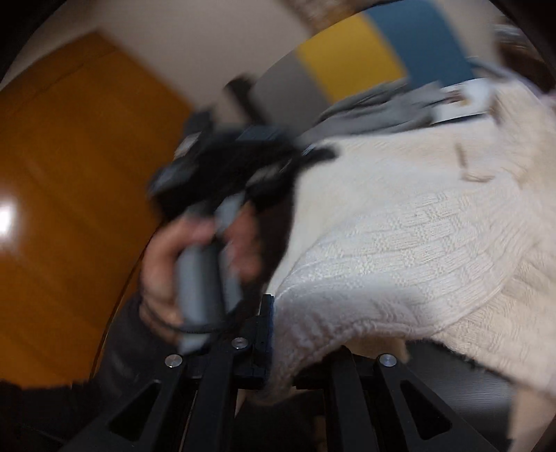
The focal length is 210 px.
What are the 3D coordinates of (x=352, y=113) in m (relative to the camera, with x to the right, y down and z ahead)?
(0.319, -0.553, 0.748)

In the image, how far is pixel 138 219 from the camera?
0.93 m

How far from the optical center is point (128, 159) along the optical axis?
2.928 feet

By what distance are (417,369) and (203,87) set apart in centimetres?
176.1

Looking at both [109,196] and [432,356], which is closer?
[432,356]

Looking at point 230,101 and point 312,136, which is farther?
point 230,101

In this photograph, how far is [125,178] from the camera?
0.88 meters

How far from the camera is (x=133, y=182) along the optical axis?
3.018ft

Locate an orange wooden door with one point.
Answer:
(70, 156)

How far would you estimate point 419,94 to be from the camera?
532mm

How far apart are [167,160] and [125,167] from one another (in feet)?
0.90

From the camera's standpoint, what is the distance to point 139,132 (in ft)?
3.08

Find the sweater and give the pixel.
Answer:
(417, 226)

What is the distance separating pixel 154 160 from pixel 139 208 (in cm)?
30.6

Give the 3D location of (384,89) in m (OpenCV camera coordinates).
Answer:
(0.437, -0.627, 0.624)

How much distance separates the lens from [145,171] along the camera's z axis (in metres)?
0.98

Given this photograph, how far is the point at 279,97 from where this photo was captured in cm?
97.4

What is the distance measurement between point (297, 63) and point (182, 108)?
34.25 inches

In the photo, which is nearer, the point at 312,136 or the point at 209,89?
the point at 312,136
